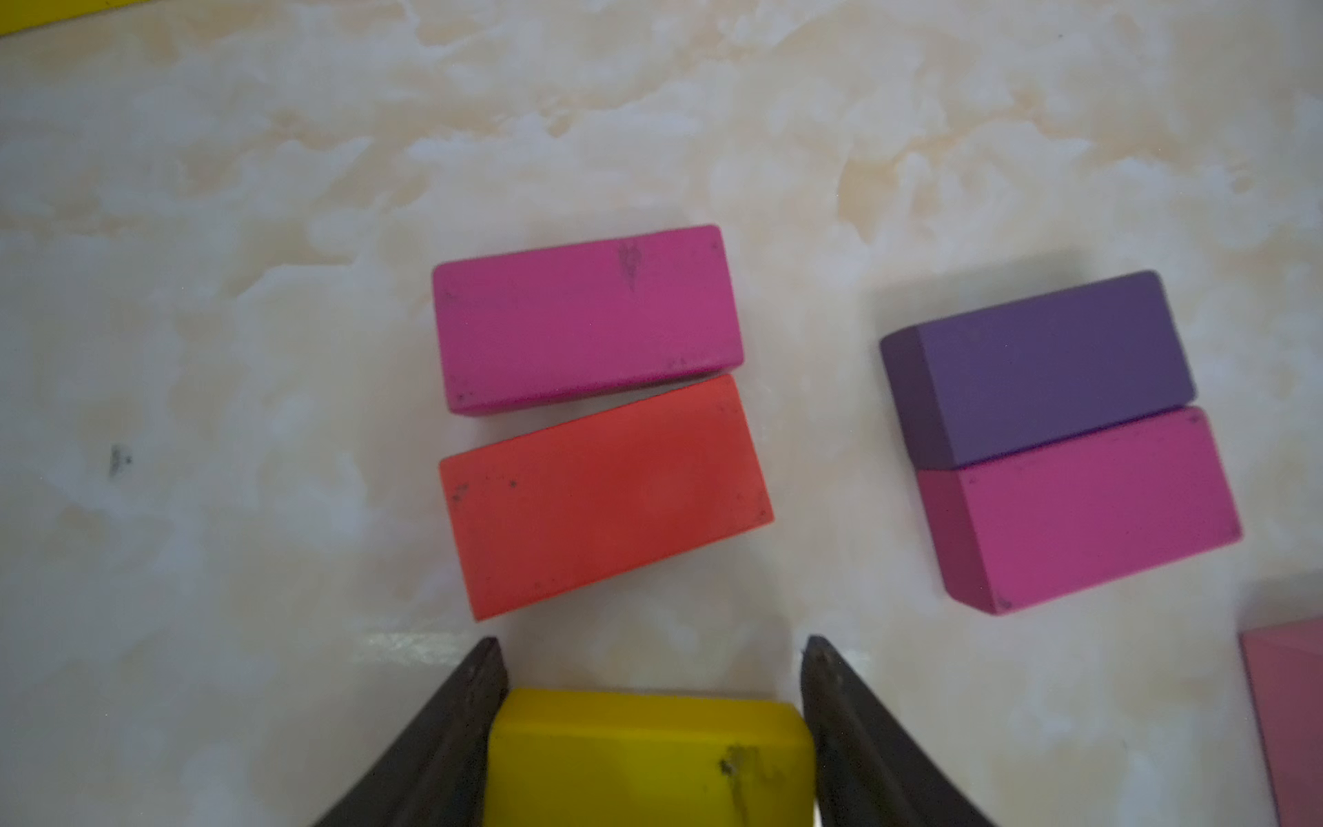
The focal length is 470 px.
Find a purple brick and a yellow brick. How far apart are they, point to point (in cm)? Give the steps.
Purple brick: pixel (1022, 374), depth ≈ 9.8 cm
Yellow brick: pixel (595, 759), depth ≈ 8.2 cm
Gap across the image ≈ 10.9 cm
Depth gap = 9.8 - 8.2 = 1.6 cm
Straight-line distance = √(gap across the image² + depth gap²) = √(10.9² + 1.6²) = 11.0 cm
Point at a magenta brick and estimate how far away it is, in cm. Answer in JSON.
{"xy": [1068, 515], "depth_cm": 9.6}
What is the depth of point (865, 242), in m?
0.115
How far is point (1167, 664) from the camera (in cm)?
11.0
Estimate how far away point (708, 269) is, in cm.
9.6
